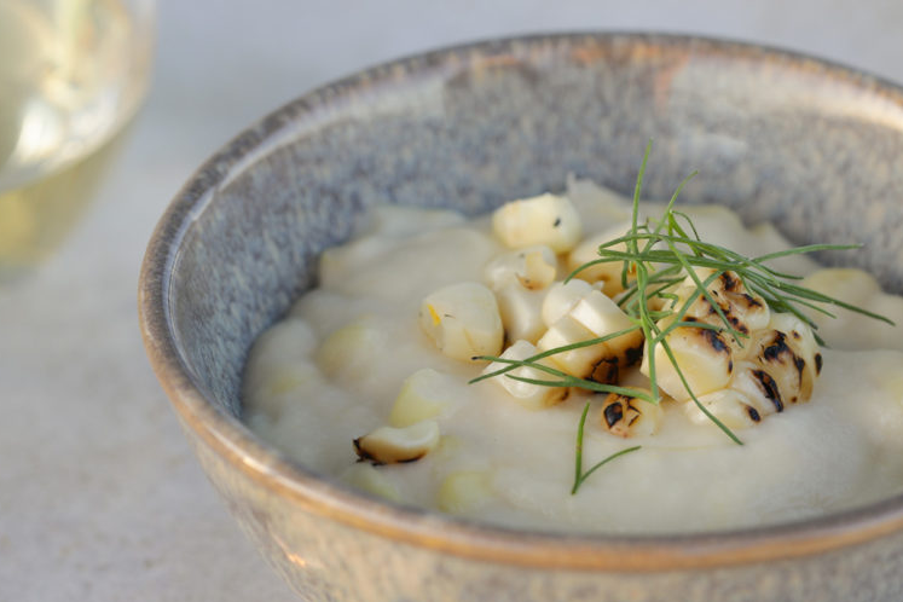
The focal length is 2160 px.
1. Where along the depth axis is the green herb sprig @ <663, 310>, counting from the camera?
I'd say 29.1cm.
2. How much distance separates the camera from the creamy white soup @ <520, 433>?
28.2cm from the camera.
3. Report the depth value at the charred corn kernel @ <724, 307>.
28.6cm from the camera.
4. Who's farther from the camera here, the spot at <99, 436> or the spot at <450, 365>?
The spot at <99, 436> is deeper.
